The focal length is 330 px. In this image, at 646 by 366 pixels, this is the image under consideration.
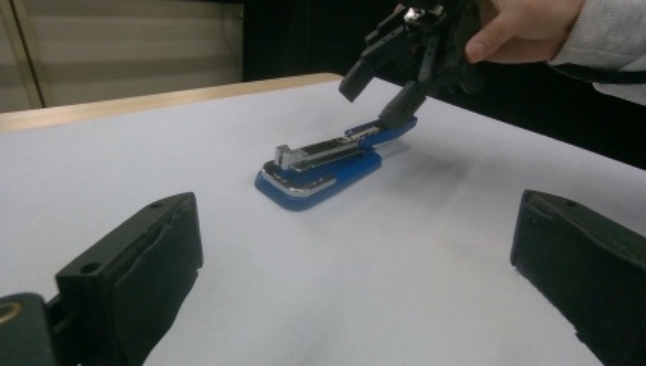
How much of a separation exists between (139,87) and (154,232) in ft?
4.906

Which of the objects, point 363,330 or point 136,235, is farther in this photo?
point 363,330

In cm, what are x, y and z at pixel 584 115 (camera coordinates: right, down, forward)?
(51.6, -13.5, 64.8)

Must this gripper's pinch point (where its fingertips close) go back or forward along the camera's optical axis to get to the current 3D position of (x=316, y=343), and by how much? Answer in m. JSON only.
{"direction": "forward", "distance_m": 0.058}

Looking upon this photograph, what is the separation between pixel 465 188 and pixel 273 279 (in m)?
0.234

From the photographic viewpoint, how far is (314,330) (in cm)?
17.8

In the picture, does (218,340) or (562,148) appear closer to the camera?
(218,340)

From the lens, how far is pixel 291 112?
0.436 metres

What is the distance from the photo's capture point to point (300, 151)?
278 mm

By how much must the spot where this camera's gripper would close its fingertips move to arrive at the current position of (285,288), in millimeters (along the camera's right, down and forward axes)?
(-32, 56, 84)

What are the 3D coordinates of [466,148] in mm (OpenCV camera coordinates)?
(190, -46, 436)

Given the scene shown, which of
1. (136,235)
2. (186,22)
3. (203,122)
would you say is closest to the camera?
(136,235)

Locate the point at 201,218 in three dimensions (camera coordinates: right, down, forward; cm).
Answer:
(-8.7, 2.5, 23.7)

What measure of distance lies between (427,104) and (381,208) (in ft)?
1.165

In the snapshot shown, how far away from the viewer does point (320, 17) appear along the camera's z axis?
1.081 metres

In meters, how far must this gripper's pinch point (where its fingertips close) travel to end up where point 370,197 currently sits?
0.188

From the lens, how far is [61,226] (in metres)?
0.208

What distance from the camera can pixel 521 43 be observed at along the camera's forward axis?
0.956 ft

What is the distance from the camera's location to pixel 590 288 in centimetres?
6.9

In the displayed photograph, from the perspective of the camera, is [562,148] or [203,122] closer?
[203,122]

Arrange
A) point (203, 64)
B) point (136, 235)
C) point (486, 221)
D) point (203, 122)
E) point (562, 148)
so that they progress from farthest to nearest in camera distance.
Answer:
point (203, 64) > point (562, 148) > point (203, 122) > point (486, 221) > point (136, 235)

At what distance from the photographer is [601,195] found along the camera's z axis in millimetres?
390

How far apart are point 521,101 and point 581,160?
0.279 metres

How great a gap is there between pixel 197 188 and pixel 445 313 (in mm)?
202

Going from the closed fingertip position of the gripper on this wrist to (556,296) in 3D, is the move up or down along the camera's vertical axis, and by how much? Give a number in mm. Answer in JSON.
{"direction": "down", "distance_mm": 20}

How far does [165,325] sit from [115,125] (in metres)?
0.314

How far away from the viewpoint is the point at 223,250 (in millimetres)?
214
